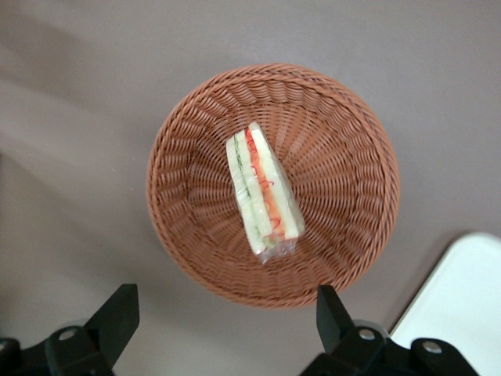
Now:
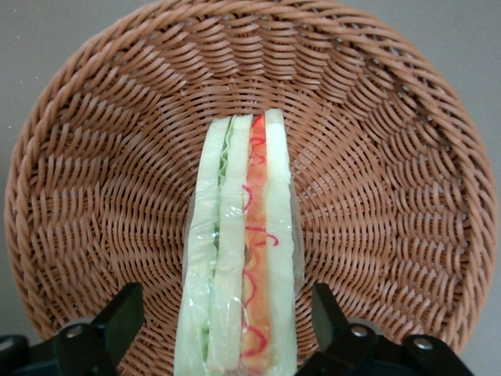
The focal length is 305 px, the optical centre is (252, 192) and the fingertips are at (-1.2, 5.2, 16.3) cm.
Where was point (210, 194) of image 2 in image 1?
[239, 176]
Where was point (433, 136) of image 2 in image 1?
[347, 112]
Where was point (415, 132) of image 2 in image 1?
[337, 112]
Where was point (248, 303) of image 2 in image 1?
[269, 211]
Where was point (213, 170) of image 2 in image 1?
[235, 165]
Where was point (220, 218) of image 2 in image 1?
[246, 184]
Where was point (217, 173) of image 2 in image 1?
[238, 166]
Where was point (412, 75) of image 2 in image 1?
[326, 89]
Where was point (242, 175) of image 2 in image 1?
[249, 161]
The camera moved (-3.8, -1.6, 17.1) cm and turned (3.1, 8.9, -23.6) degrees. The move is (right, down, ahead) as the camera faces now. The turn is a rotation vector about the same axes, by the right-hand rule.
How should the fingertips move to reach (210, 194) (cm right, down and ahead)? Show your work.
Match in image 1: (239, 176)
Lens distortion: small
With the camera's turn undone = (239, 176) rotated by (-3.1, -8.9, 23.6) degrees = (197, 178)
Disparity in y = 178 - 194 = -16 px
Pixels from centre = 178 - 192 = -14 px
Depth = (focal length * move down - pixels from centre * move ahead) / disparity = (305 * (-1.6) - (-14) * 17.1) / (-16) = (-488 - (-239.4)) / (-16) = -248.6 / (-16) = 15.5 cm
Right of the camera = (x - centre x) * depth / focal length = (210 - 252) * 15.5 / 305 = -2.1 cm
Down from the camera = (y - centre y) * depth / focal length = (194 - 192) * 15.5 / 305 = 0.1 cm
Offset = (right, down, depth) - fingertips = (-2.1, 0.1, 15.5) - (-1.2, 5.2, 16.3) = (-0.9, -5.1, -0.8) cm
Would closing now pinch that exact spot? no
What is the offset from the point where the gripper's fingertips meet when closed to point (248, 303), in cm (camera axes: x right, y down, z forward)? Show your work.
Match in image 1: (269, 211)
Lens distortion: small
With the camera's turn undone = (269, 211) rotated by (-3.1, -8.9, 23.6) degrees = (210, 223)
Disparity in y = 223 - 303 = -80 px
Pixels from centre = 223 - 192 = 31 px
Depth = (focal length * move down - pixels from centre * move ahead) / disparity = (305 * (-1.6) - 31 * 17.1) / (-80) = (-488 - 530.1) / (-80) = -1018.1 / (-80) = 12.7 cm
Right of the camera = (x - centre x) * depth / focal length = (248 - 252) * 12.7 / 305 = -0.2 cm
Down from the camera = (y - centre y) * depth / focal length = (303 - 192) * 12.7 / 305 = 4.6 cm
Offset = (right, down, depth) - fingertips = (-0.2, 4.6, 12.7) - (-1.2, 5.2, 16.3) = (1.0, -0.6, -3.6) cm
Would closing now pinch that exact spot? maybe
